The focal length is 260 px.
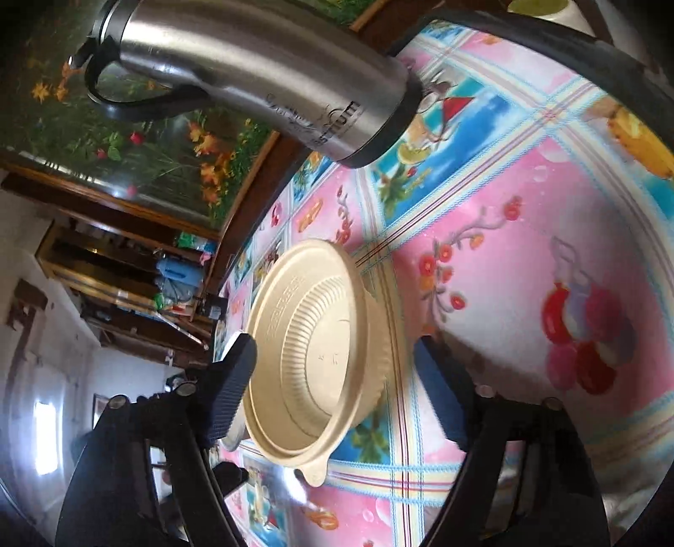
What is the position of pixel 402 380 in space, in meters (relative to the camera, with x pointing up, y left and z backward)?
(-0.057, -0.037, -0.129)

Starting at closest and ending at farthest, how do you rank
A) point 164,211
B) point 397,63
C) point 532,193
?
1. point 532,193
2. point 397,63
3. point 164,211

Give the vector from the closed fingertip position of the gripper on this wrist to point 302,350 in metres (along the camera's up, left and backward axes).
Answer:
(-0.027, 0.027, -0.081)

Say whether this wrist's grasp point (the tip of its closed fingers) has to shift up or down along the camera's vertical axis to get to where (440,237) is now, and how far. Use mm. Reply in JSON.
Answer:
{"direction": "up", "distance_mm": 57}

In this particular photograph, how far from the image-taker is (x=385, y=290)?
0.526 ft

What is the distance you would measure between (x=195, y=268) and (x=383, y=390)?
5.892 ft

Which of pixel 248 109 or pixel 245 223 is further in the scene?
pixel 245 223

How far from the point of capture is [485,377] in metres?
0.091

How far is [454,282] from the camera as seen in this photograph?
0.395ft

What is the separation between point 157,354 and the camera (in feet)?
13.149

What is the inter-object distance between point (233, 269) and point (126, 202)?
3.809 ft

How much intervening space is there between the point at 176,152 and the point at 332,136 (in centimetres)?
120.4

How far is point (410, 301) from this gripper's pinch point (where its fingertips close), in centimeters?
4.9

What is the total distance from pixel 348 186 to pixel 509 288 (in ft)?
0.601

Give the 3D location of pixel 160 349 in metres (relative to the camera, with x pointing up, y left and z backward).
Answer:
(-1.432, 3.312, -4.002)

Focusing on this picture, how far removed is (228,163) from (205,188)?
219mm

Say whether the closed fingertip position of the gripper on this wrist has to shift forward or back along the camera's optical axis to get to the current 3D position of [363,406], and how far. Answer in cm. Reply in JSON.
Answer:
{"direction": "back", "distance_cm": 2.2}

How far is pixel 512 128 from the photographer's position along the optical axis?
0.102m

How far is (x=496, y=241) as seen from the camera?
0.105 m

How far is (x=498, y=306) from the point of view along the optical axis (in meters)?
0.097

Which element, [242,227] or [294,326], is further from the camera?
[242,227]

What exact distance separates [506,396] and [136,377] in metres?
5.667

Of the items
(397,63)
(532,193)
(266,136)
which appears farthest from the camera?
(266,136)

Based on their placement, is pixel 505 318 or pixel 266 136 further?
pixel 266 136

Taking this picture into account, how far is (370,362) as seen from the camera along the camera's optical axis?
106 mm

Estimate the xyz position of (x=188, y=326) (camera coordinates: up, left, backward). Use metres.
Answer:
(-0.488, 1.369, -2.140)

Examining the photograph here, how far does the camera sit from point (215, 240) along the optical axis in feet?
4.674
